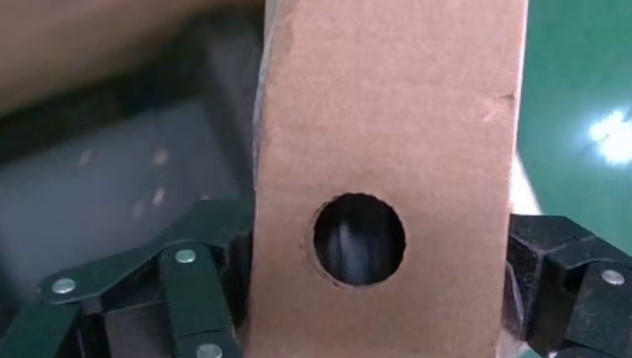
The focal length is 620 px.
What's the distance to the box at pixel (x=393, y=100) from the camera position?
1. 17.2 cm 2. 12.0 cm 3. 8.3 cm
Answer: 2
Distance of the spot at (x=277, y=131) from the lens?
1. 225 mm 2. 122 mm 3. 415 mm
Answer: 2
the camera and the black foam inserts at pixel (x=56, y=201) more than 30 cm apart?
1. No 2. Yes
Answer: 2
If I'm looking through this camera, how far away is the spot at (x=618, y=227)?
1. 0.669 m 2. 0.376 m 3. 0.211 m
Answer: 1
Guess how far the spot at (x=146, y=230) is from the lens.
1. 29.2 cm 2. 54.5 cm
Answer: 2
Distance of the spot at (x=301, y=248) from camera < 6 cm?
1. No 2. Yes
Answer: 1
